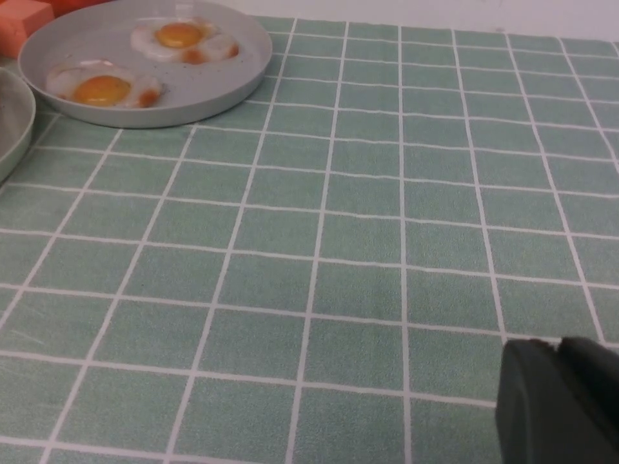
Query: Estimate the real-world distance between pixel (196, 397) and pixel (3, 265). (in centimetres) Round it.
Result: 13
Query: What's the distance to pixel (196, 397) from the camera position? (in centimetres) Round it.
Result: 25
Query: So which is further, pixel (133, 158) or pixel (102, 33)?
Result: pixel (102, 33)
Query: Guess how far pixel (308, 237) is from the lens. (in centimetres) Round it.
Result: 33
